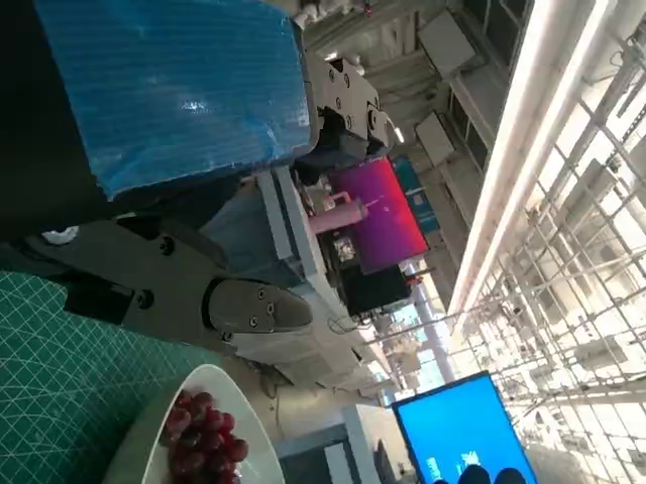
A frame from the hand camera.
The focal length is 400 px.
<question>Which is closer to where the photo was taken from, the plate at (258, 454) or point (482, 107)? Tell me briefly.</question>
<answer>The plate at (258, 454) is nearer the lens.</answer>
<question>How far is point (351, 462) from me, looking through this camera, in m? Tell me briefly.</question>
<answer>About 1.26 metres.</answer>
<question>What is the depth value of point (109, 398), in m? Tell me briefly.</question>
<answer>Roughly 0.29 metres from the viewpoint.</answer>
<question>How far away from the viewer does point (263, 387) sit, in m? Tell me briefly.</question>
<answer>Roughly 3.04 metres.</answer>
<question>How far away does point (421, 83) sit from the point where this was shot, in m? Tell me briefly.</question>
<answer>Its depth is about 4.86 metres.</answer>
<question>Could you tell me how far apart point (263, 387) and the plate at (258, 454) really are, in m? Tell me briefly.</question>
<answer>Roughly 2.80 metres.</answer>
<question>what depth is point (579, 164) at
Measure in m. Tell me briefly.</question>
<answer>About 3.40 metres.</answer>
